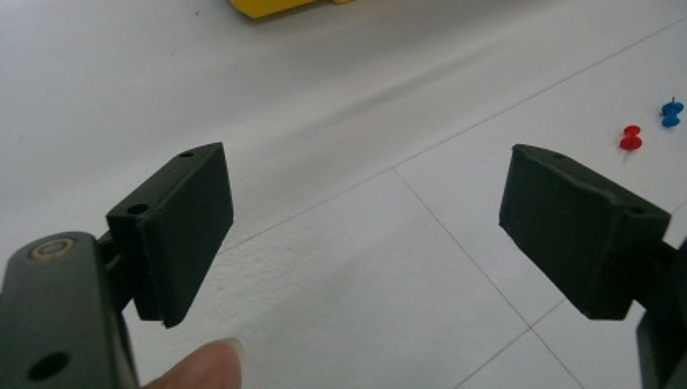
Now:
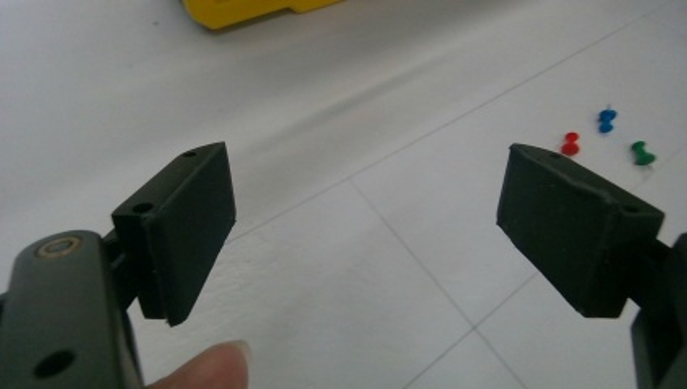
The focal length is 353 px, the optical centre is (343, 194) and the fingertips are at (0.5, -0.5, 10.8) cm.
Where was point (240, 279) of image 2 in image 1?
[282, 266]
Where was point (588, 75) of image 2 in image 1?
[649, 67]
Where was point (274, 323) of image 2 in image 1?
[317, 312]
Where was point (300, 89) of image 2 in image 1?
[340, 79]
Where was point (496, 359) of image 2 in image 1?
[554, 360]
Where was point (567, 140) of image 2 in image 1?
[627, 134]
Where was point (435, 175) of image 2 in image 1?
[483, 167]
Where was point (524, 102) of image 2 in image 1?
[577, 94]
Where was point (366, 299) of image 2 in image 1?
[413, 291]
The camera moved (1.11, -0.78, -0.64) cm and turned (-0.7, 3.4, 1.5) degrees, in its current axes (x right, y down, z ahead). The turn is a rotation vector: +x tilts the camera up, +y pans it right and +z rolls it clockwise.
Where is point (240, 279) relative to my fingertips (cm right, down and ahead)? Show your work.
Match in image 1: (282, 266)
Lens distortion: small
With the camera's turn undone = (282, 266) rotated by (0.7, -3.4, -1.5) degrees = (262, 264)
Parallax in x = 262 - 240 = 22 px
Pixels from centre = 262 - 343 = -81 px
Depth = (focal length · move right - pixels from centre · move ahead) / parallax = (353 · 1.11 - (-81) · (-0.64)) / 22 = (391.83 - 51.84) / 22 = 339.99 / 22 = 15.5 cm
Right of the camera = (x - centre x) · depth / focal length = (240 - 343) · 15.5 / 353 = -4.5 cm
Down from the camera = (y - centre y) · depth / focal length = (279 - 194) · 15.5 / 353 = 3.7 cm
From the fingertips = (right, down, depth) - fingertips = (-4.5, 3.7, 15.5) - (0.5, -0.5, 10.8) = (-5.0, 4.2, 4.7) cm
Would the fingertips close on that exact spot? no
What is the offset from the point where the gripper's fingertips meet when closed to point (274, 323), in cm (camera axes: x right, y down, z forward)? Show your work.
Match in image 1: (317, 312)
Lens distortion: small
With the camera's turn undone = (317, 312) rotated by (0.7, -3.4, -1.5) degrees = (299, 309)
Parallax in x = 299 - 274 = 25 px
Pixels from centre = 299 - 343 = -44 px
Depth = (focal length · move right - pixels from centre · move ahead) / parallax = (353 · 1.11 - (-44) · (-0.64)) / 25 = (391.83 - 28.16) / 25 = 363.67 / 25 = 14.5 cm
Right of the camera = (x - centre x) · depth / focal length = (274 - 343) · 14.5 / 353 = -2.8 cm
Down from the camera = (y - centre y) · depth / focal length = (323 - 194) · 14.5 / 353 = 5.3 cm
From the fingertips = (right, down, depth) - fingertips = (-2.8, 5.3, 14.5) - (0.5, -0.5, 10.8) = (-3.3, 5.8, 3.7) cm
Would the fingertips close on that exact spot? no
